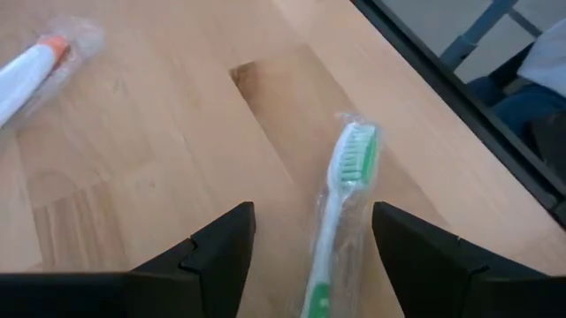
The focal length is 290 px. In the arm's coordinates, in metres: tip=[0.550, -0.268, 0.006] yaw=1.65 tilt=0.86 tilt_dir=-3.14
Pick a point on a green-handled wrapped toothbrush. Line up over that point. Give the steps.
Green-handled wrapped toothbrush: at (340, 208)
Going straight down, the gripper lands at: (311, 211)
Offset right in the image ≈ 0.010 m
Offset up in the image ≈ 0.000 m
Image right, in the arm's axes = (cos(yaw), sin(yaw)) = (cos(1.65), sin(1.65)) = (-0.079, 0.997)
Image up, in the arm's axes = (-sin(yaw), cos(yaw)) = (-0.997, -0.079)
Move = offset right × image right + offset up × image up = 0.010 × (-0.079, 0.997) + 0.000 × (-0.997, -0.079) = (-0.001, 0.010) m
New position = tip + move = (0.550, -0.268) + (-0.001, 0.010) = (0.549, -0.258) m
Distance to move = √((-0.001)² + 0.010²) = 0.010 m
Lined up before the move (within 0.02 m)? 0.010 < 0.02, so yes
